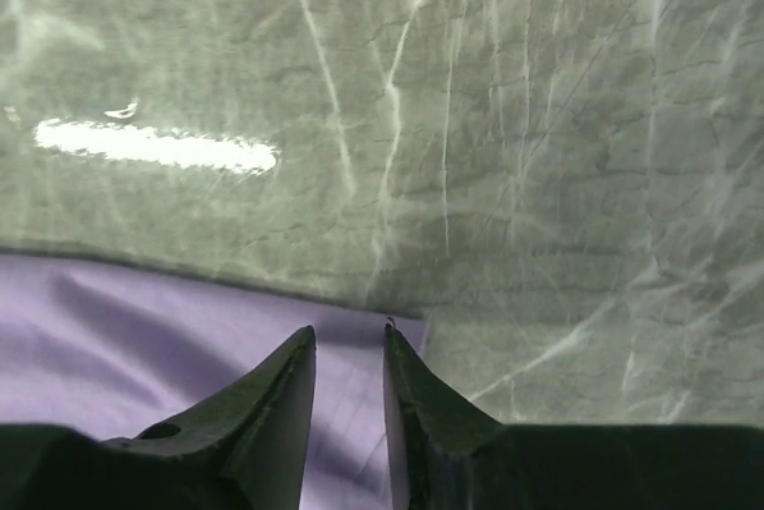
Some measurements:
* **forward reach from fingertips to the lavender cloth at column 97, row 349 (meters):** 0.012
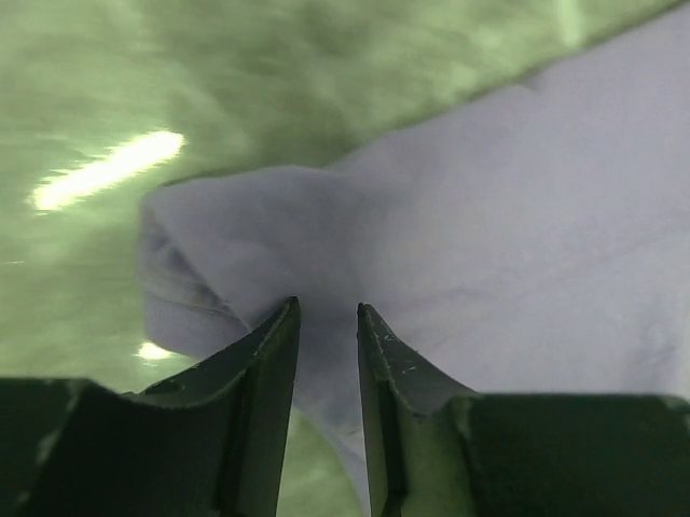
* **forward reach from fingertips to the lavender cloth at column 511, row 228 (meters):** 0.040
